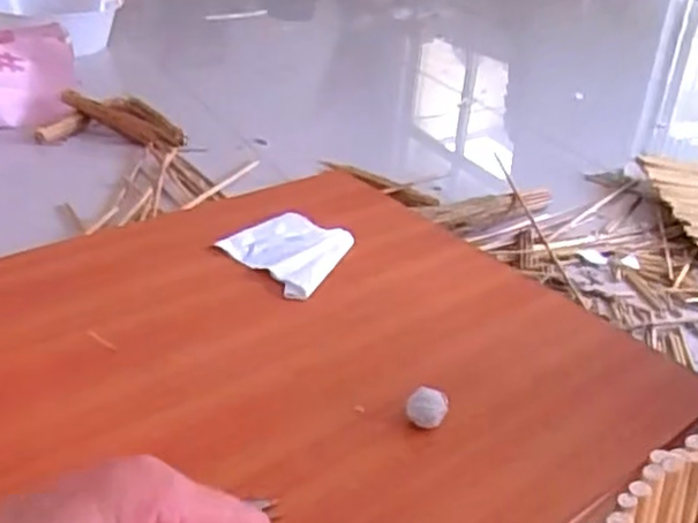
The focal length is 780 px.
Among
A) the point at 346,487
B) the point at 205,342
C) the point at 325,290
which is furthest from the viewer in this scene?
the point at 325,290

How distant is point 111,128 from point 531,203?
102.7 centimetres

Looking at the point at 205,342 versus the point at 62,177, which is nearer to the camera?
the point at 205,342

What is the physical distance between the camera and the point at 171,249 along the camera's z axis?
3.314 ft

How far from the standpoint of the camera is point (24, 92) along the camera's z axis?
196.3 cm

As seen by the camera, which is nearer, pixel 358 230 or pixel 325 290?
pixel 325 290

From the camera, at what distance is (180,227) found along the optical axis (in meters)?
1.056

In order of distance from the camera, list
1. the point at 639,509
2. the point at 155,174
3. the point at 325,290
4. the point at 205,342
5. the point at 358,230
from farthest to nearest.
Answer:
the point at 155,174
the point at 358,230
the point at 325,290
the point at 205,342
the point at 639,509

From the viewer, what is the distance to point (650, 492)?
24.6 centimetres

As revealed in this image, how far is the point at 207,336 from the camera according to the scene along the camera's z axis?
87.3cm

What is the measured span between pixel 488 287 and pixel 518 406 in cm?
20.6

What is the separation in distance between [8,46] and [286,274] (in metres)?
1.403

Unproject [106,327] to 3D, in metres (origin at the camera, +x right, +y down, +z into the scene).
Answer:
(-0.264, 0.072, 0.875)

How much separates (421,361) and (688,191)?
45.76 inches

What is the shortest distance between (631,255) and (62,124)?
1337 mm

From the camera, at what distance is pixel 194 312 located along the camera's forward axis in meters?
0.913

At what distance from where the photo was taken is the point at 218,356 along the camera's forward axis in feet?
2.775

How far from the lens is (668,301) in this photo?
1.409 metres

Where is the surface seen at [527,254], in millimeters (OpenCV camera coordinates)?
(346, -14, 1502)

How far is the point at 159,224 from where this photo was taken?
1.074 meters

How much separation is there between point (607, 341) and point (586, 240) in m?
0.744

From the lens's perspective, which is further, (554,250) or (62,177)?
(62,177)

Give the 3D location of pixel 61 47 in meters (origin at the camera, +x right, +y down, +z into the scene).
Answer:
(-0.743, -0.555, 2.058)
